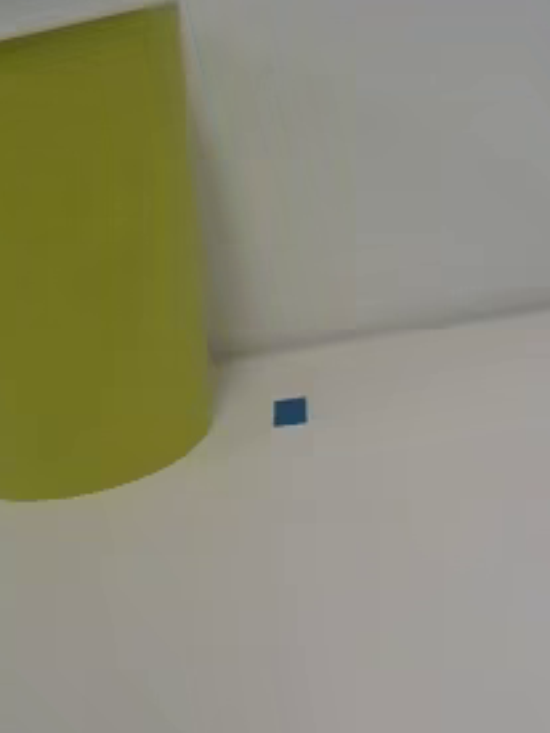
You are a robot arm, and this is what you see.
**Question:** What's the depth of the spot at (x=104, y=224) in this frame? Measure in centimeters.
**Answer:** 49.7 centimeters

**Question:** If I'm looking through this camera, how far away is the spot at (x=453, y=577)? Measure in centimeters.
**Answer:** 42.9 centimeters

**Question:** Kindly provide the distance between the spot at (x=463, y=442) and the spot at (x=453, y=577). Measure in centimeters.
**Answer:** 12.5 centimeters

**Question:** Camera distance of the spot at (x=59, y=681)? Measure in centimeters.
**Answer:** 39.2 centimeters

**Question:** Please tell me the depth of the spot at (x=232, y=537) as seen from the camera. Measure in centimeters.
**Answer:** 48.3 centimeters

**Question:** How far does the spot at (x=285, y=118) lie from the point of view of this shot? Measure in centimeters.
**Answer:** 64.9 centimeters

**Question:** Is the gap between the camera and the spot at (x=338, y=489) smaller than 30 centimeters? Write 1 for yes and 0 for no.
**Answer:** 0

